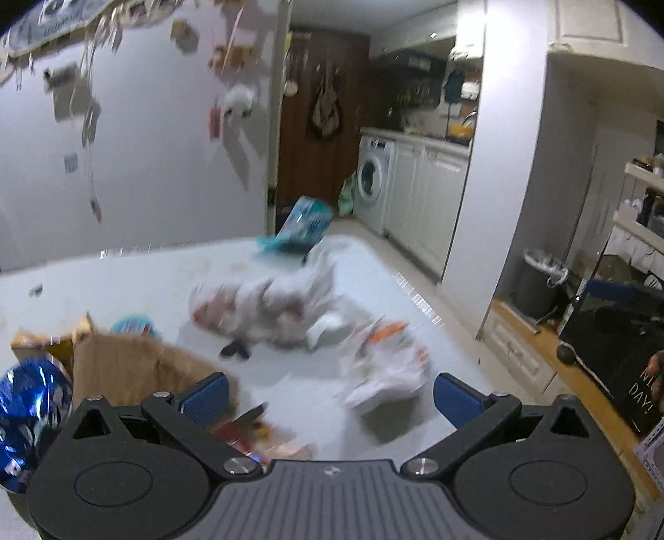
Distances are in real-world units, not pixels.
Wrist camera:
(1) How much is the distance from the spot at [383, 200] to the spot at [323, 378]? A rough figure will do.
Solution: approx 2.44 m
(2) Give me the depth of the spot at [323, 378]. A rough figure will do.
Solution: Its depth is about 0.25 m.
(3) Is the spot at [383, 200] nearer the camera than the spot at [119, 104] is?
Solution: no
(4) Depth to the spot at [425, 216], please. A rough figure will do.
Solution: I'd estimate 1.96 m.
(5) Please estimate how far the spot at [324, 275] lies from the spot at [425, 216]. A rough figure will do.
Solution: Best guess: 1.89 m.
(6) How far is the spot at [454, 67] from me, looking through this camera? A rough figure will do.
Solution: Approximately 1.87 m.
(7) Find the depth of the spot at [358, 266]. A rough figure will do.
Solution: Roughly 0.43 m.
